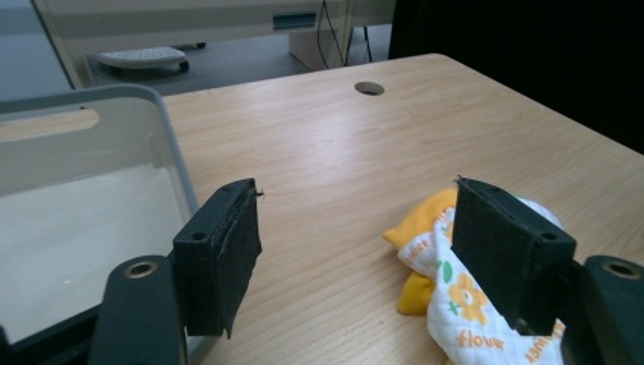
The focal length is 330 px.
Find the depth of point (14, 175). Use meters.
Approx. 0.298 m.
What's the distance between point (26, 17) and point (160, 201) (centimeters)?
Approx. 113.8 cm.
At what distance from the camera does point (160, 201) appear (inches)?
Approx. 12.3 in.
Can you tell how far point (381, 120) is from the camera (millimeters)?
Approx. 464 mm.
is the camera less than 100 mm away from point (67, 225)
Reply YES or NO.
NO.
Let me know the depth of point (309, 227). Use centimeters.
Approx. 30.9 cm.
